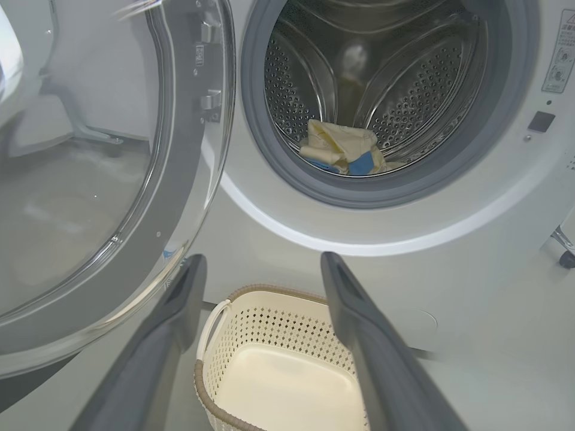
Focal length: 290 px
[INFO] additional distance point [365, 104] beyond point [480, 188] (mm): 238
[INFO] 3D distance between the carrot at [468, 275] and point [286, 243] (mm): not found
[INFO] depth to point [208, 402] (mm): 296
